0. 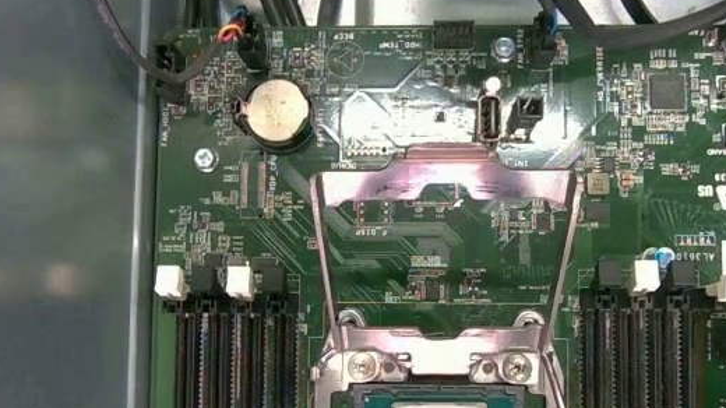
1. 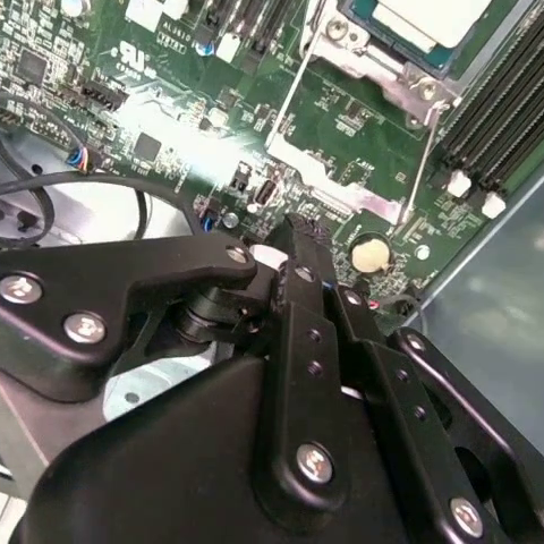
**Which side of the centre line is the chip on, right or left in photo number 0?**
right

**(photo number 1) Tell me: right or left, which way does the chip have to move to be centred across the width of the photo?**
right

